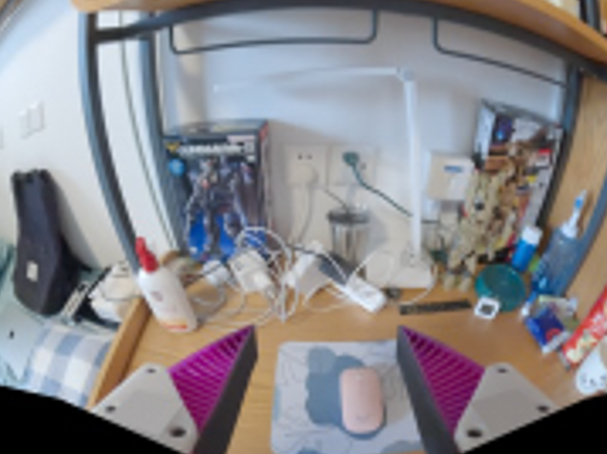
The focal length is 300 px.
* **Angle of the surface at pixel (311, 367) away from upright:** 90 degrees
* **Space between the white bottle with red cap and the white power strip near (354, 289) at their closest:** 27 centimeters
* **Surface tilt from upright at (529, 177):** 0 degrees
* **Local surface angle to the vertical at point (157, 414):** 59 degrees
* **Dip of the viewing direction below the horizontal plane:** 35 degrees
